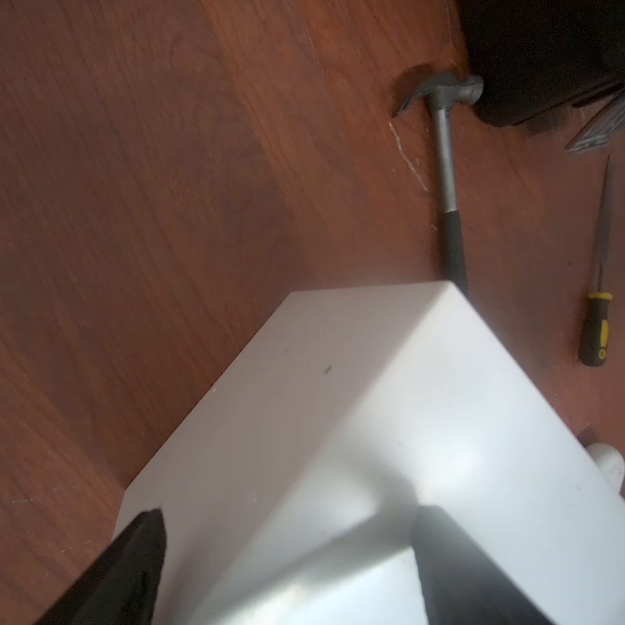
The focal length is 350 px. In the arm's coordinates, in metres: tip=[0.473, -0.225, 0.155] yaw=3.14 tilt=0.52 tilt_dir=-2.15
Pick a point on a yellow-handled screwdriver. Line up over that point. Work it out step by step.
Yellow-handled screwdriver: pixel (593, 350)
Where the gripper would land: (294, 514)
Error right in the image ≈ 0.318 m
Error up in the image ≈ 0.012 m
Image right, in the arm's axes = (cos(yaw), sin(yaw)) = (cos(3.14), sin(3.14)) = (-1.000, 0.002)
Image up, in the arm's axes = (-sin(yaw), cos(yaw)) = (-0.002, -1.000)
Move = error right × image right + error up × image up = 0.318 × (-1.000, 0.002) + 0.012 × (-0.002, -1.000) = (-0.318, -0.011) m
Goal = tip + move = (0.473, -0.225) + (-0.318, -0.011) = (0.155, -0.236) m
Distance to move = √((-0.318)² + (-0.011)²) = 0.318 m
Already lined up (within 0.02 m)? 0.318 ≥ 0.02, so no
